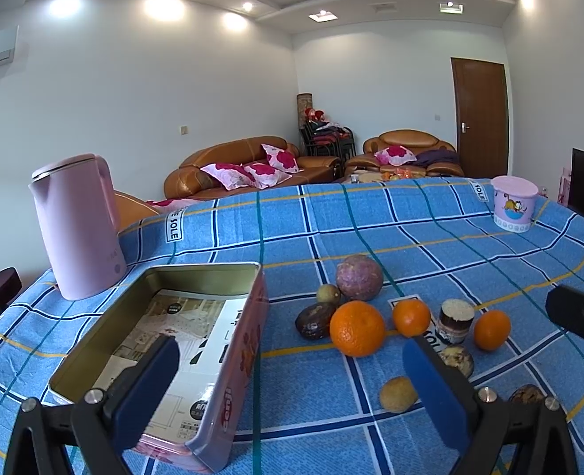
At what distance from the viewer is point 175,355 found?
9.6 centimetres

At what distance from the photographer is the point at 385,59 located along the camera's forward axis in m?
3.419

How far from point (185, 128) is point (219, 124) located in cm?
50.3

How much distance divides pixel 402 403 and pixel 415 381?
3.13 inches

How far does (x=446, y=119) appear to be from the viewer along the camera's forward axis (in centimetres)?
335.3

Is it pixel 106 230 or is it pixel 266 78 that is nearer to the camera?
pixel 106 230

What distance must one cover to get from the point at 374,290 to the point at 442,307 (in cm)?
7.4

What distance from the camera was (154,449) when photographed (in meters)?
0.106

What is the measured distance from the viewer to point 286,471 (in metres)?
0.119

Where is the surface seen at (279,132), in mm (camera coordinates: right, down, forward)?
(-185, -1607, 3924)

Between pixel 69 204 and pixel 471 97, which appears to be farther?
pixel 471 97

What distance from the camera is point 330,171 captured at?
3.364 meters

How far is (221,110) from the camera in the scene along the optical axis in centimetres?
291.3

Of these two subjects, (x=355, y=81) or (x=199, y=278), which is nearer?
(x=199, y=278)

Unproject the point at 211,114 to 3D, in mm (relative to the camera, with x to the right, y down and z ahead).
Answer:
(-913, -1424, 2796)

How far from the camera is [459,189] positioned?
0.479 metres

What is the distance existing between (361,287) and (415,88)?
433.1 cm

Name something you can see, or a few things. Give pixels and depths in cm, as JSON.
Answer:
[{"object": "open pink tin", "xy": [249, 343], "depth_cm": 20.6}]
